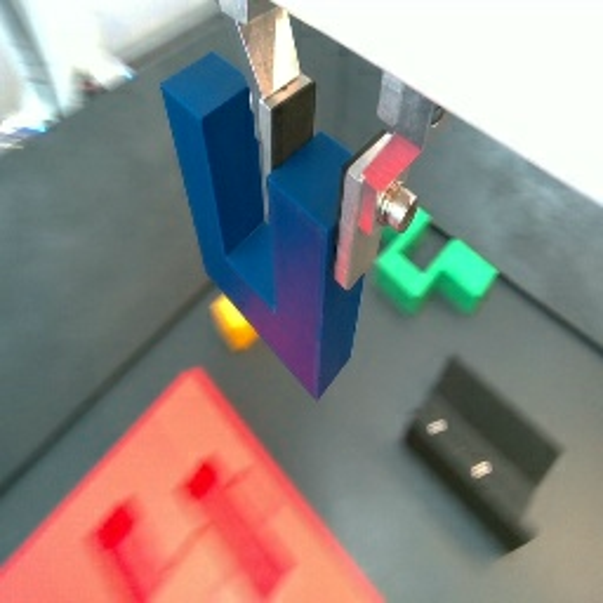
Seen from the camera, which is farther off, the spot at pixel (239,432) or the spot at pixel (352,300)? Answer: the spot at pixel (239,432)
what is distance of the spot at pixel (64,326) to the camera
No need to be exact. Answer: around 394 millimetres
how far apart the spot at pixel (158,62) and the spot at pixel (29,401)
No need to be exact. Answer: around 308 millimetres
